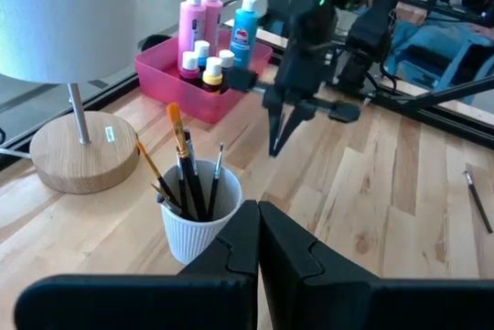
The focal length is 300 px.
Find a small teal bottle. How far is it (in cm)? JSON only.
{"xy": [246, 15], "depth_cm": 57.3}
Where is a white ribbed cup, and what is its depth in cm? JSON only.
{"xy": [191, 235], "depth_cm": 28.0}
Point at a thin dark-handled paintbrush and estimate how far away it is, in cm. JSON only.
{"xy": [211, 210], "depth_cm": 32.2}
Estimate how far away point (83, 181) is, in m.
0.378
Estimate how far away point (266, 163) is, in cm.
49.2
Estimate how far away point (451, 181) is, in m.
0.535
